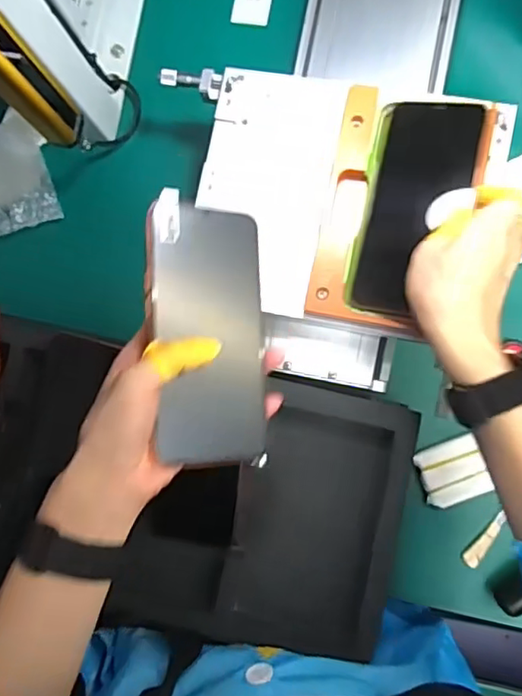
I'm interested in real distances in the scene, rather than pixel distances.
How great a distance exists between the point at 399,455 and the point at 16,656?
308 millimetres

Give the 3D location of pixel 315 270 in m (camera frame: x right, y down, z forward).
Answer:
(0.042, -0.060, 0.459)

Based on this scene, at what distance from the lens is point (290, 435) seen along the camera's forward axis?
1.665 feet

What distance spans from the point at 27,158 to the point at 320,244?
0.356 m

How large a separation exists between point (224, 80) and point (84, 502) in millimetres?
359

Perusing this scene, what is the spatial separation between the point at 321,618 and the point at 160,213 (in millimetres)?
346

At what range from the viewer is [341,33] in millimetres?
514

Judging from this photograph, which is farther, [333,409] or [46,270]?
[46,270]

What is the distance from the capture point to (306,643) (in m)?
0.478

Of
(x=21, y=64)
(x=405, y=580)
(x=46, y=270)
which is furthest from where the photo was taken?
(x=46, y=270)

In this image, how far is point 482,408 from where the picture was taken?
348mm

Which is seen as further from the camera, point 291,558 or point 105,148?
point 105,148

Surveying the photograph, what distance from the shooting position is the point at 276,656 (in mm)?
429

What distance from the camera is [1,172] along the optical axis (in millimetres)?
616

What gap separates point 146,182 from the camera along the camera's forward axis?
61.7 cm

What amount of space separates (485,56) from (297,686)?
0.568m

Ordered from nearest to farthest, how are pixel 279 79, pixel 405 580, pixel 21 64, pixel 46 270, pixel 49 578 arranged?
pixel 49 578 < pixel 21 64 < pixel 279 79 < pixel 405 580 < pixel 46 270

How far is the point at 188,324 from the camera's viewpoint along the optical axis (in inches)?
14.18

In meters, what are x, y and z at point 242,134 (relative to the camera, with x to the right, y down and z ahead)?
(-0.016, -0.176, 0.487)

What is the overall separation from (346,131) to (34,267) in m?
0.356

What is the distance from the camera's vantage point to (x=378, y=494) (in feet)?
1.593

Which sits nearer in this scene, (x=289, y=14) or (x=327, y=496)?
(x=327, y=496)

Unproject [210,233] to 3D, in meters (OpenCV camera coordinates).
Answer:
(-0.033, -0.073, 0.373)
